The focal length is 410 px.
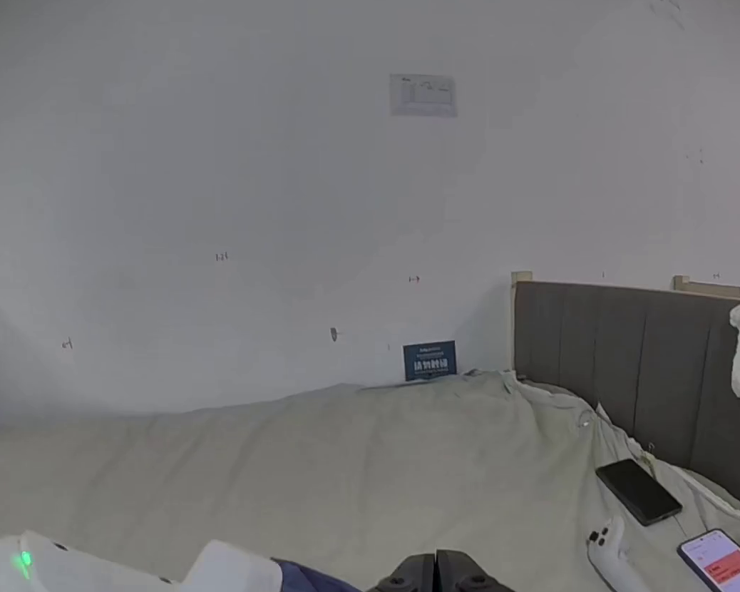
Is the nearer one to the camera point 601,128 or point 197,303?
point 197,303

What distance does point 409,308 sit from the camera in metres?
1.320

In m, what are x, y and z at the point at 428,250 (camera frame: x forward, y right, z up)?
(1.320, 0.188, 0.150)

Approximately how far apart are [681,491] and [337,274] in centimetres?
109.3

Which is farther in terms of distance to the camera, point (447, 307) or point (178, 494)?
point (447, 307)

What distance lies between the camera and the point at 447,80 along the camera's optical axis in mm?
1302

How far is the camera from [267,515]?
0.556 meters

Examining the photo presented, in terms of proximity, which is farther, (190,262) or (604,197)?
(604,197)

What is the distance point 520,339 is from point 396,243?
0.498 m

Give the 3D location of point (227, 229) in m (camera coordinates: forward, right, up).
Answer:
(1.262, -0.454, 0.222)

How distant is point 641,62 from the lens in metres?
1.356

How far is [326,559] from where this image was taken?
1.447 ft

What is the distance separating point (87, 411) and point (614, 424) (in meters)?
1.624

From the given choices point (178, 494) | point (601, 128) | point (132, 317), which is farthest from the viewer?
point (601, 128)

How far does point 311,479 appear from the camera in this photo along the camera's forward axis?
662mm

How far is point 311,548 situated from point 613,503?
0.441 m

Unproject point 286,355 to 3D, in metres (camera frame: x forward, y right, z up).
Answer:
(1.287, -0.270, -0.183)

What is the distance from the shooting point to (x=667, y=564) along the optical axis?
312 millimetres

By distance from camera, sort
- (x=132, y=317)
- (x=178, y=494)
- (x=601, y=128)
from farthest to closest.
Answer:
(x=601, y=128)
(x=132, y=317)
(x=178, y=494)

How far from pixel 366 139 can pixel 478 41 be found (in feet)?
1.898

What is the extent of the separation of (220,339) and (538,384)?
0.975 m

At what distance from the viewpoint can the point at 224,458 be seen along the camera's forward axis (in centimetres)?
78.2

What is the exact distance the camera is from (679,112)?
54.49 inches
